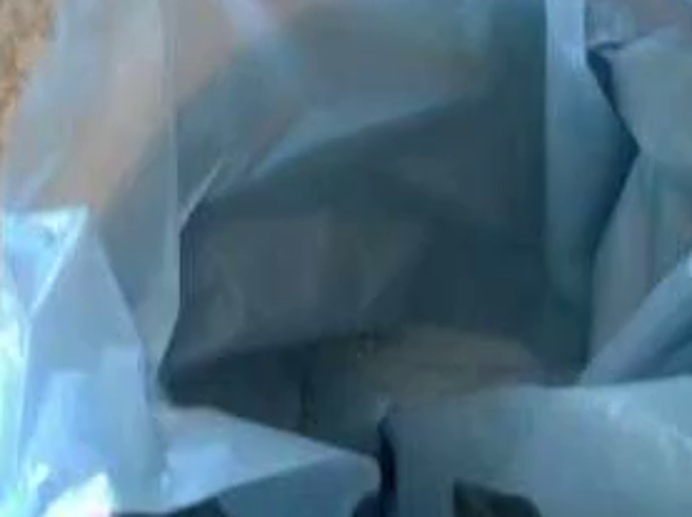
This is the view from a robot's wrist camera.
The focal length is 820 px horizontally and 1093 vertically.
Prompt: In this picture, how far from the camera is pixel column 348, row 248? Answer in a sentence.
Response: From the lens, pixel column 348, row 248 is about 27.1cm away.

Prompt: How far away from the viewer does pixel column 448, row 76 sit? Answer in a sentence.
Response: As far as I can tell, pixel column 448, row 76 is 25.5cm from the camera.

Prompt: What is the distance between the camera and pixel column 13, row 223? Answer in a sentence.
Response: The distance between the lens and pixel column 13, row 223 is 19.3cm.

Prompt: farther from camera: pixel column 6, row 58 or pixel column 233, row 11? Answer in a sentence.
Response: When pixel column 6, row 58 and pixel column 233, row 11 are compared by camera distance, the farther is pixel column 6, row 58.

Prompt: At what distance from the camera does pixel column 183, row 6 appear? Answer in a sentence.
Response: From the lens, pixel column 183, row 6 is about 22.2cm away.

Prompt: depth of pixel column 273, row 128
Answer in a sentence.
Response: In this image, the depth of pixel column 273, row 128 is roughly 23.9cm.

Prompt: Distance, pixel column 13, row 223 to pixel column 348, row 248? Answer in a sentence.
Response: As the crow flies, pixel column 13, row 223 to pixel column 348, row 248 is 11.3cm.

